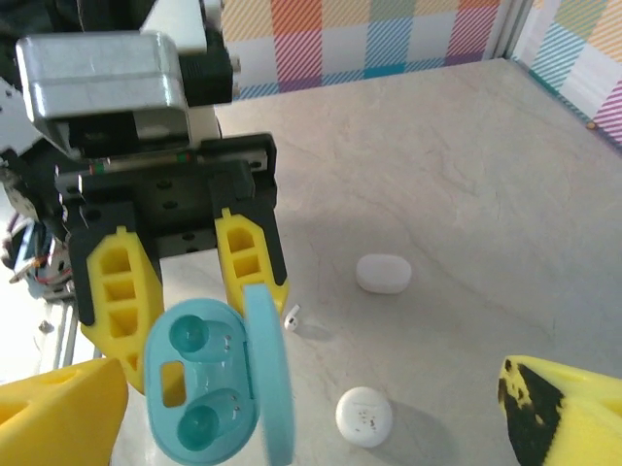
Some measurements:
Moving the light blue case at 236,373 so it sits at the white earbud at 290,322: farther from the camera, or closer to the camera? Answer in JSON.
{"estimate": "farther"}

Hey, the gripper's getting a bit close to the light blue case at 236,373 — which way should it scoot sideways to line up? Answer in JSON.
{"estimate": "left"}

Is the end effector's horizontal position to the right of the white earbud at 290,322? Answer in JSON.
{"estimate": true}

